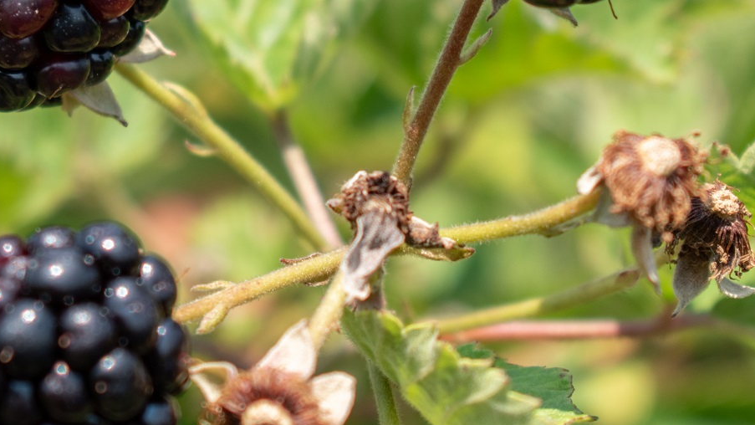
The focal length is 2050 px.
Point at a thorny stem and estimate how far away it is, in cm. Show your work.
Pixel: (332, 258)
Opposite edges: (178, 309), (593, 202)
Apparent size = √((593 - 178)² + (309 - 202)²) = 429 px
Physical size ≈ 2.7 cm
Distance from the camera = focal length × physical size / apparent size = 2050 × 2.7 / 429 = 12.9 cm
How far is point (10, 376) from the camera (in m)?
0.129
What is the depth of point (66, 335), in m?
0.129
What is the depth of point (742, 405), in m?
0.201
